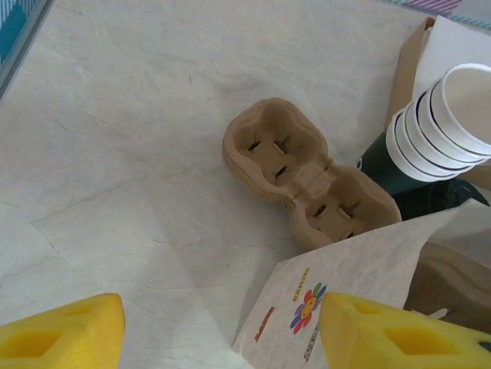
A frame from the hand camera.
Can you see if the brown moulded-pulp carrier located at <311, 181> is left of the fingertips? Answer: no
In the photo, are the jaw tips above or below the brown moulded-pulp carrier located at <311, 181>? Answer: below
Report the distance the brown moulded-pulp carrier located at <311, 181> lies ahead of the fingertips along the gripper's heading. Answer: 25.4 cm
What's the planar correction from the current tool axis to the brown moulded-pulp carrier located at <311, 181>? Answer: right: 10.1 cm, down: 7.9 cm
